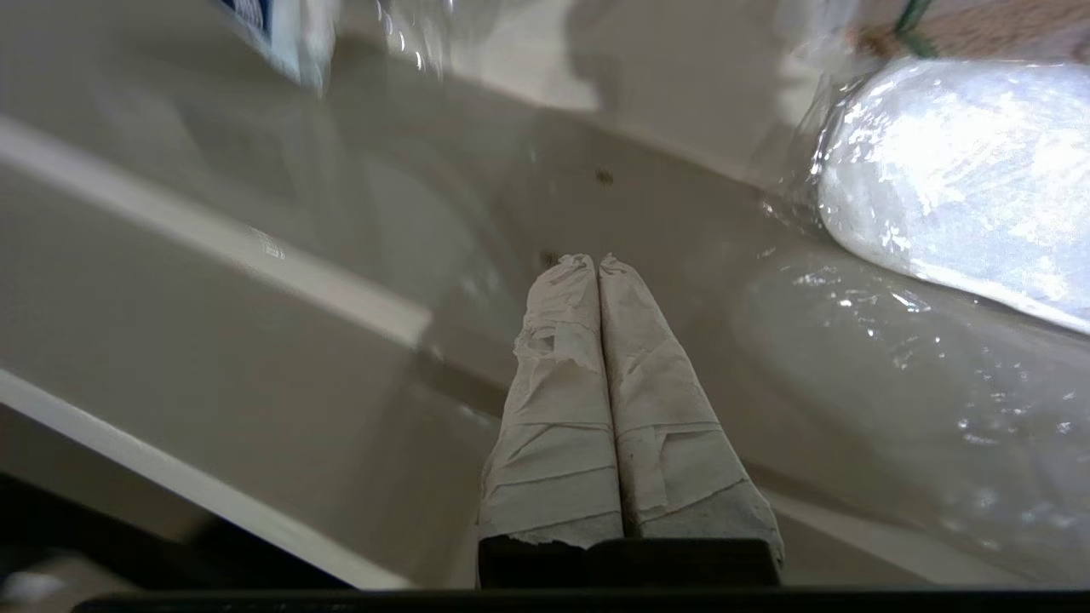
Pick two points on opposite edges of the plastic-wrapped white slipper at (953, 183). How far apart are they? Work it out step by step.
True size ≈ 8.1 cm
Opposite edges: (953, 60), (953, 288)
Size in the image = 288 − 60 = 228 px
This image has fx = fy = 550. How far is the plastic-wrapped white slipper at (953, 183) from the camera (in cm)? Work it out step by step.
Depth = focal length × true size ÷ size in the image = 550 × 8.1 ÷ 228 = 19.5 cm
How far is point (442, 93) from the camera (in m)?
0.243
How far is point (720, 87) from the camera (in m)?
0.222
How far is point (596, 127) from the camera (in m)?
0.246
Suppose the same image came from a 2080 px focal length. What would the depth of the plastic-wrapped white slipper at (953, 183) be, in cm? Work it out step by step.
Depth = focal length × true size ÷ size in the image = 2080 × 8.1 ÷ 228 = 73.9 cm
